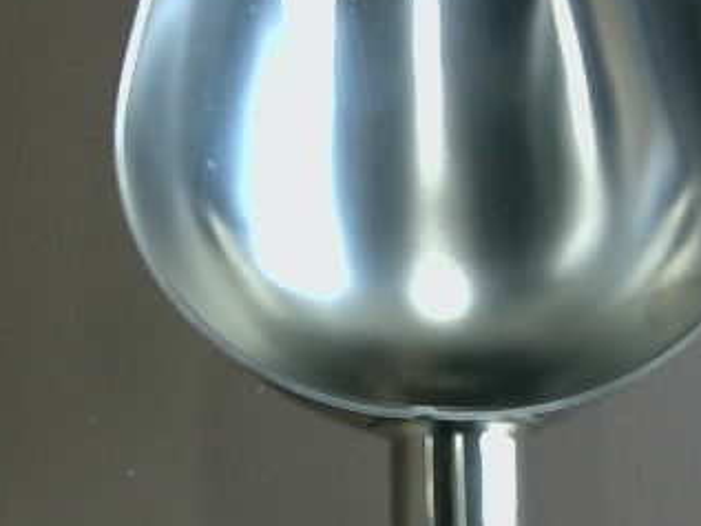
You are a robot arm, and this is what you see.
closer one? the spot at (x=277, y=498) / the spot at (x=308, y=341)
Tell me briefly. The spot at (x=308, y=341) sits closer.
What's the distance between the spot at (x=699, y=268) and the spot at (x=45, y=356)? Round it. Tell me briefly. ~7 inches
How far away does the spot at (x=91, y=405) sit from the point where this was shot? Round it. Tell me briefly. 10 inches from the camera.
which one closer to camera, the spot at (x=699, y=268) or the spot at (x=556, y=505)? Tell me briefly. The spot at (x=699, y=268) is closer to the camera.
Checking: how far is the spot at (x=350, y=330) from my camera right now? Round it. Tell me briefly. About 5 inches from the camera.
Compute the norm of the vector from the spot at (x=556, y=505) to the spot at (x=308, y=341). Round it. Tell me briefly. Looks like 6 inches.
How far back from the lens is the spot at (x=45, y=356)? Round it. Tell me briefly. Approximately 10 inches.
